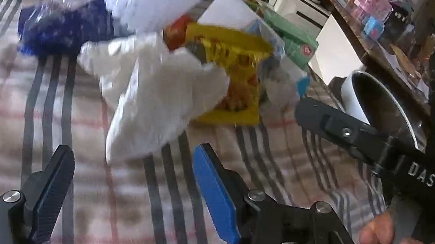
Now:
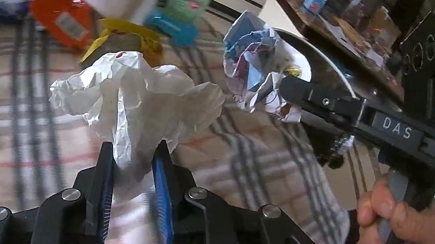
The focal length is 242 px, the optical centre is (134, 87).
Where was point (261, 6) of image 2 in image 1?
[321, 26]
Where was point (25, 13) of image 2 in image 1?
hidden
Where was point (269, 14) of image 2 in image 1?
[328, 36]
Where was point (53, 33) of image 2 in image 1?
hidden
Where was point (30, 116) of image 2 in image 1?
[170, 182]
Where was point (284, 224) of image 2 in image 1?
on the gripper
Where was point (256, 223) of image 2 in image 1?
on the gripper
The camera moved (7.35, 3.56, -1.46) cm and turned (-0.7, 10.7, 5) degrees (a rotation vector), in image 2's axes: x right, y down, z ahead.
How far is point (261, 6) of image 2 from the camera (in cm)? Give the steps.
Match in image 1: (321, 26)
Lens distortion: too large to triangulate
Depth ≈ 146.4 cm
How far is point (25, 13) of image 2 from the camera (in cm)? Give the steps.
Match in image 1: hidden, so can't triangulate
Depth ≈ 22.0 cm
